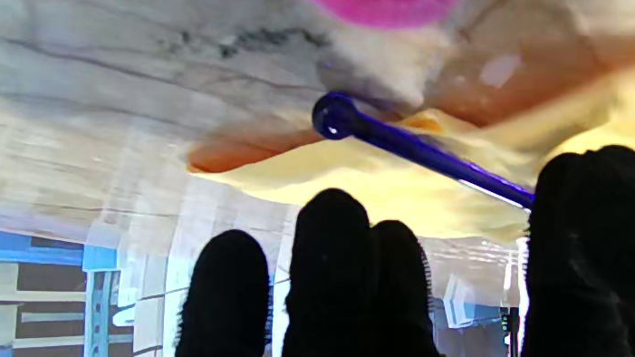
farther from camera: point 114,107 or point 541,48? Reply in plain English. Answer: Point 114,107 is farther.
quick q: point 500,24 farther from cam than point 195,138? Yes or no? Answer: no
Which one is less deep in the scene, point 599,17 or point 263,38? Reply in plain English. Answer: Point 599,17, it seems.
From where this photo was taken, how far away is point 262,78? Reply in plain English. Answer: The depth is 0.115 m.
